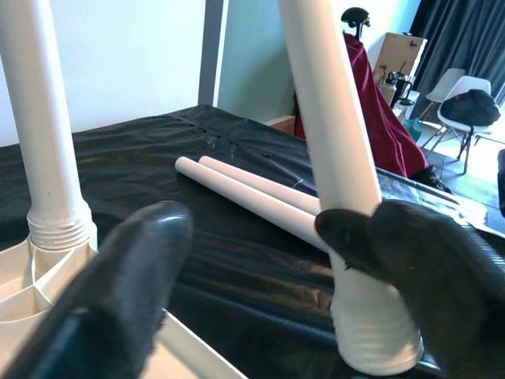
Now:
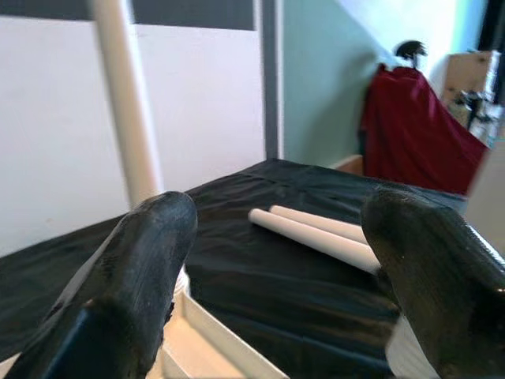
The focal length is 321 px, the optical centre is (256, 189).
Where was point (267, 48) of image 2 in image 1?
out of view
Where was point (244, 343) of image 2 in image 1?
hidden
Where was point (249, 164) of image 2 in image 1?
[180, 107]
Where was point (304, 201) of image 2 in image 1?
[235, 155]
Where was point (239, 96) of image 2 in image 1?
[177, 27]
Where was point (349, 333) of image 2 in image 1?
[270, 296]
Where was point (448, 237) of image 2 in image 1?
on the gripper
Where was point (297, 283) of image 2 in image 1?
[222, 241]
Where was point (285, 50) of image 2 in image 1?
out of view
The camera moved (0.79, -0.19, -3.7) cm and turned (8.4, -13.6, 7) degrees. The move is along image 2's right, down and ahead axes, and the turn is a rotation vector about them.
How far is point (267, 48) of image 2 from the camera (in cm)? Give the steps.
Match in image 1: out of view, so can't triangulate
Depth by eye ≈ 87.6 cm
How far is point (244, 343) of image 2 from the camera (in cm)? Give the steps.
Match in image 1: hidden, so can't triangulate
Depth by eye ≈ 27.3 cm
